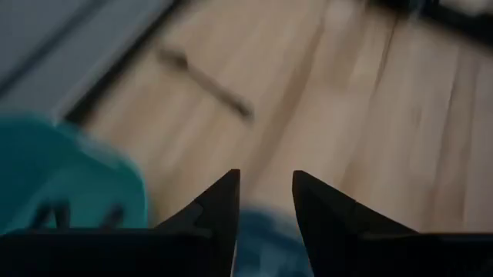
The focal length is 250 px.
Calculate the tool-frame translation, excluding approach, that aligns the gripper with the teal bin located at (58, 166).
253 mm left, 83 mm down
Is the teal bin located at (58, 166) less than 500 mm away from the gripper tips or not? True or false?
true
